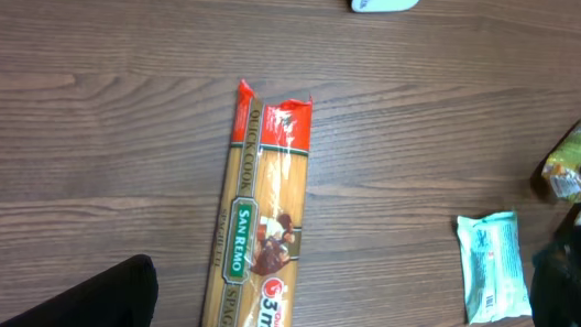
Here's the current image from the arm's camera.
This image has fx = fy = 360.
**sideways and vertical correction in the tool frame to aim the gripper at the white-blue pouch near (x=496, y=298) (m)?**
Go 0.189 m to the right and 0.274 m down.

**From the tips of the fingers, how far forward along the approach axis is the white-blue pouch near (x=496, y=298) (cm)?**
Looks like 23.2 cm.

